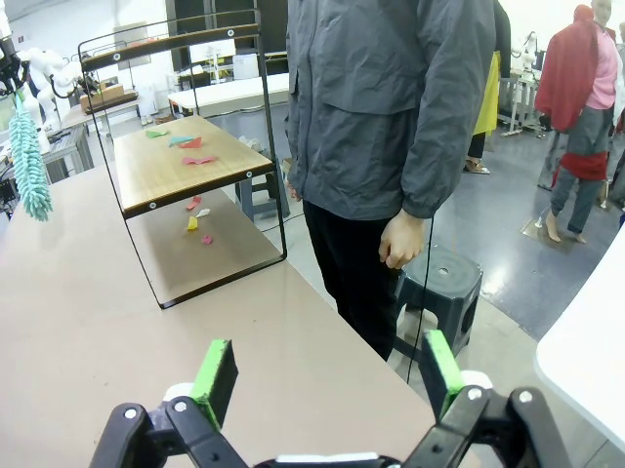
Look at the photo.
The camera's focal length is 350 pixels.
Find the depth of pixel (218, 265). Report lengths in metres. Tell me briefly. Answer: From where the picture was taken, pixel (218, 265) is about 0.545 metres away.
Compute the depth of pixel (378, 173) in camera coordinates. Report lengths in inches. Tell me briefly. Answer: The camera sees pixel (378, 173) at a depth of 24.5 inches.
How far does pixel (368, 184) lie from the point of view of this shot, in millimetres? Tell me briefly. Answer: The camera sees pixel (368, 184) at a depth of 639 millimetres.
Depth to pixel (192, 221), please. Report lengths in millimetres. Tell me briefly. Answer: Along the camera's viewing axis, pixel (192, 221) is 650 millimetres out.
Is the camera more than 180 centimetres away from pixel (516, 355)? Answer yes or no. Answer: No.
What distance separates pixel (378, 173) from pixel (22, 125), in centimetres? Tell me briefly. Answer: Measured point to point, pixel (378, 173) and pixel (22, 125) are 79.5 centimetres apart.
